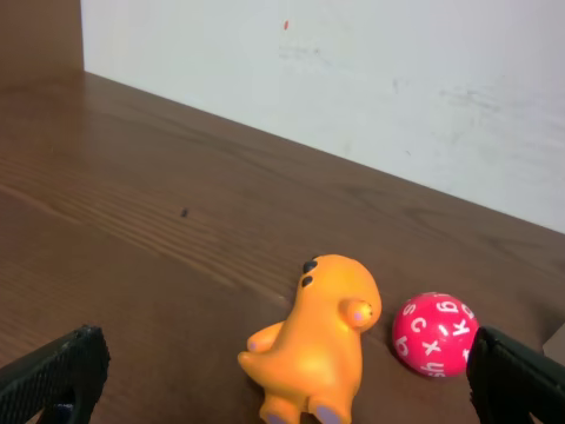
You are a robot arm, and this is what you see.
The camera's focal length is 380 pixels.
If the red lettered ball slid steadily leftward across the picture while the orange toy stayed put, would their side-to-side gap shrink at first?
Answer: Yes
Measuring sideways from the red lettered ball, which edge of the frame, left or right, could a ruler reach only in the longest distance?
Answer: Left
